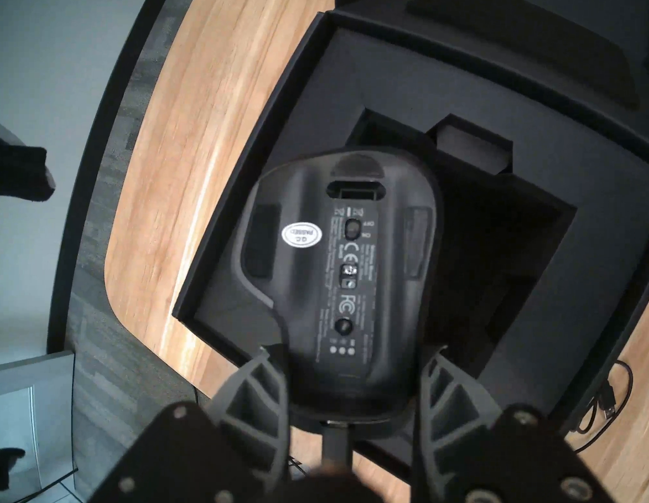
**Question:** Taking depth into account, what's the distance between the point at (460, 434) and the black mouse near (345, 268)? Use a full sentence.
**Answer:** The black mouse near (345, 268) lies at a distance from the point at (460, 434) of about 6.2 cm.

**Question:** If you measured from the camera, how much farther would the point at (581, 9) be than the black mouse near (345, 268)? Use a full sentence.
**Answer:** From the camera, the point at (581, 9) is more distant than the black mouse near (345, 268) by 12.8 cm.

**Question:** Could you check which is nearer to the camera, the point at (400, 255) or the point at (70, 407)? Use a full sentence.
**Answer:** In the comparison between the point at (400, 255) and the point at (70, 407), the closer to the camera is the point at (400, 255).

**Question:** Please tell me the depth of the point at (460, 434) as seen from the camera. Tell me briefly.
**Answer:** The point at (460, 434) sits 6.9 cm from the camera.

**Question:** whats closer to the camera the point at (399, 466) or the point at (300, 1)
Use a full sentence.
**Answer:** Comparing the point at (399, 466) with the point at (300, 1), the nearer to the camera is the point at (399, 466).

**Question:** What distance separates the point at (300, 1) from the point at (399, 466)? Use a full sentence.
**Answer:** The vector from the point at (300, 1) to the point at (399, 466) has a length of 47.4 cm.

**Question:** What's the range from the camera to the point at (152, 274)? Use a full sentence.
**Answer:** From the look of it, the point at (152, 274) is 41.0 cm from the camera.

